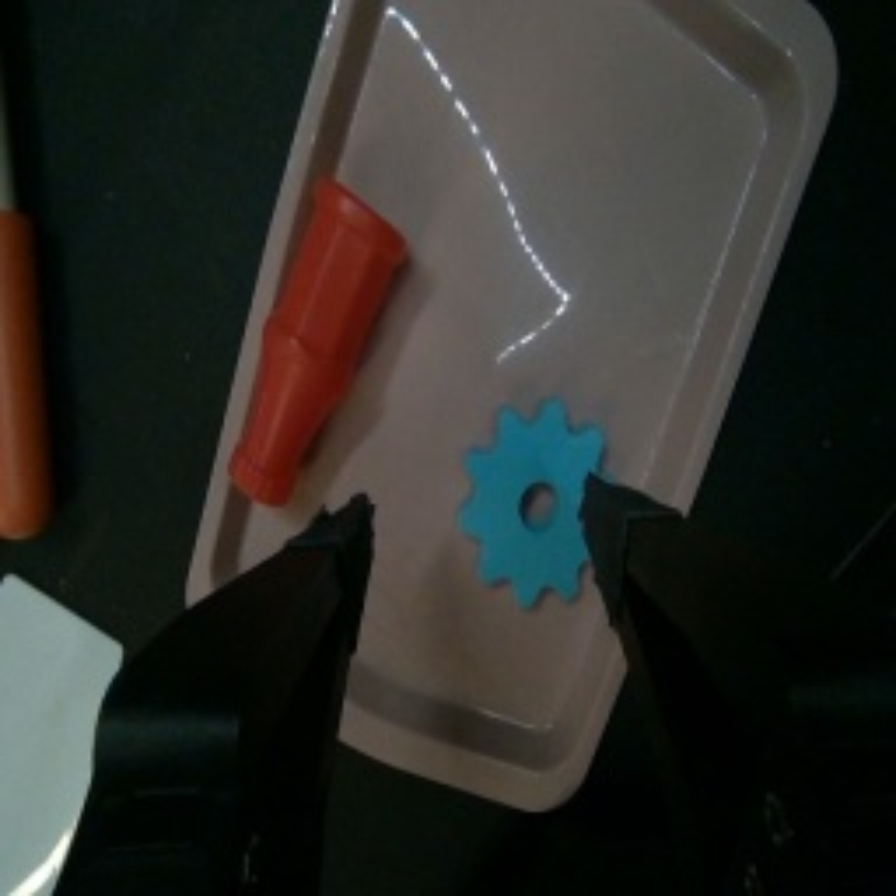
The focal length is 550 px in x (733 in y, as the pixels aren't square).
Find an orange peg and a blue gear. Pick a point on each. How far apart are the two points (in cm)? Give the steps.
Orange peg: pixel (316, 334), depth ≈ 15.5 cm
Blue gear: pixel (530, 502), depth ≈ 19.1 cm
Offset in the image plane ≈ 7.6 cm
Depth offset = 19.1 − 15.5 = 3.6 cm
Straight-line distance = √(offset in the image plane² + depth offset²) = √(7.6² + 3.6²) = 8.4 cm
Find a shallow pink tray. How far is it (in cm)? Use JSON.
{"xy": [698, 211], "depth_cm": 18.0}
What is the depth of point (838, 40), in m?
0.176
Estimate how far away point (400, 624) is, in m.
0.195
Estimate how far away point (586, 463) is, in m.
0.187
